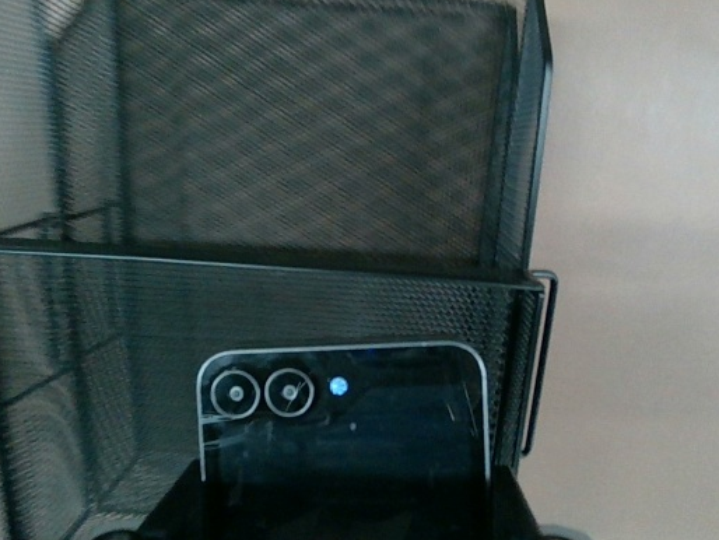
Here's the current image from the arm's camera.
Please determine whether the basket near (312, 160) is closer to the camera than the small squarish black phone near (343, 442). Nope.
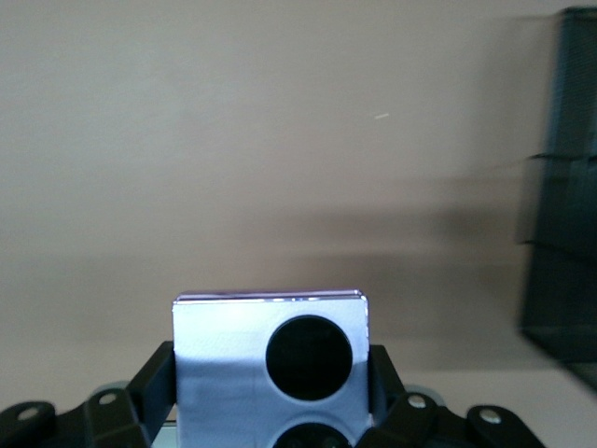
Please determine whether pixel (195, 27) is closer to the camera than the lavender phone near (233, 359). Nope.
